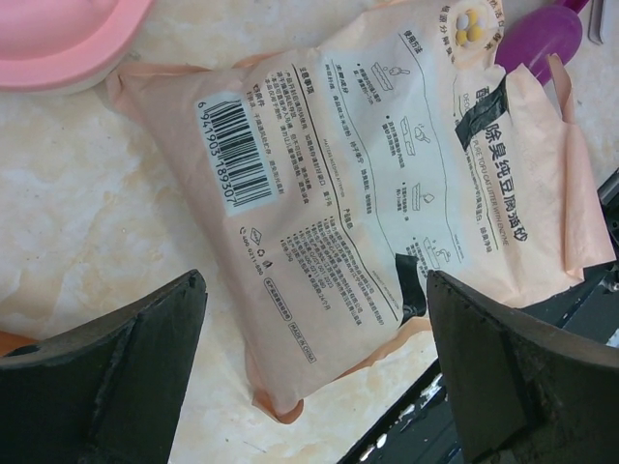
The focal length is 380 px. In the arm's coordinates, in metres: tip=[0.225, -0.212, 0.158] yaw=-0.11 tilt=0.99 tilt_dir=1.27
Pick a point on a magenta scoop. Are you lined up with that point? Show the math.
Magenta scoop: pixel (551, 29)
Going straight down, the gripper lands at: (281, 276)
Offset right in the picture ≈ 0.236 m
Offset up in the picture ≈ 0.208 m
Picture right, in the arm's axes = (cos(yaw), sin(yaw)) = (cos(-0.11), sin(-0.11)) = (0.994, -0.110)
Picture up, in the arm's axes = (-sin(yaw), cos(yaw)) = (0.110, 0.994)
Move = offset right × picture right + offset up × picture up = 0.236 × (0.994, -0.110) + 0.208 × (0.110, 0.994) = (0.257, 0.181) m
New position = tip + move = (0.225, -0.212) + (0.257, 0.181) = (0.482, -0.031) m
Distance to move = √(0.257² + 0.181²) = 0.314 m
Lined up (within 0.02 m)? 0.314 ≥ 0.02, so no
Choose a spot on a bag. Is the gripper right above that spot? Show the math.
Bag: pixel (349, 166)
Going straight down, the gripper lands at: (281, 276)
Offset right in the picture ≈ 0.036 m
Offset up in the picture ≈ 0.064 m
Picture right, in the arm's axes = (cos(yaw), sin(yaw)) = (cos(-0.11), sin(-0.11)) = (0.994, -0.110)
Picture up, in the arm's axes = (-sin(yaw), cos(yaw)) = (0.110, 0.994)
Move = offset right × picture right + offset up × picture up = 0.036 × (0.994, -0.110) + 0.064 × (0.110, 0.994) = (0.043, 0.060) m
New position = tip + move = (0.225, -0.212) + (0.043, 0.060) = (0.268, -0.152) m
Distance to move = √(0.043² + 0.060²) = 0.074 m
Lined up (within 0.02 m)? 0.074 ≥ 0.02, so no
